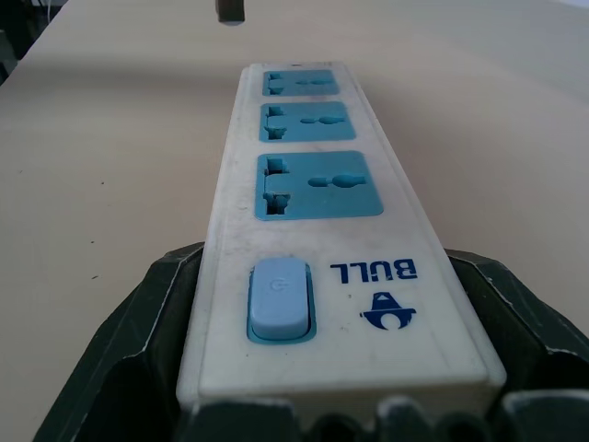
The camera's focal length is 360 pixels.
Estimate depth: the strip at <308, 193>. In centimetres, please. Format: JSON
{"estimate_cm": 9.6}
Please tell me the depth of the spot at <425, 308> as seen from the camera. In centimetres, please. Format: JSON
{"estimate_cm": 6.8}
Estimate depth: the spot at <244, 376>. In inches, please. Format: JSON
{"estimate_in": 2.4}
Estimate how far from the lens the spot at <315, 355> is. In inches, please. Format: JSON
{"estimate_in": 2.5}
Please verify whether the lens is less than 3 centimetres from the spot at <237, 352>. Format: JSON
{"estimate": false}
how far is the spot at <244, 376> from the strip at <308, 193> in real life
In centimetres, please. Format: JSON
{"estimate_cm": 5.0}
